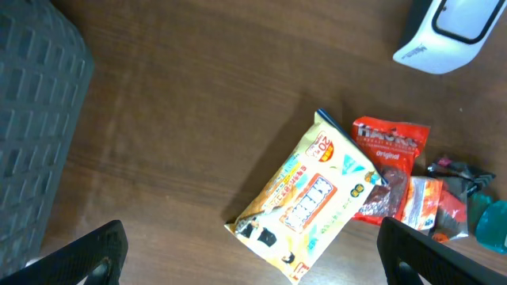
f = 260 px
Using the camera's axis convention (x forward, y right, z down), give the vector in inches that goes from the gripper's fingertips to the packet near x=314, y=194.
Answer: (9.8, 3.2, 1.4)
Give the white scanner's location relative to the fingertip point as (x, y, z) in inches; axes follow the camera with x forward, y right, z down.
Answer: (9.1, 9.9, -7.2)
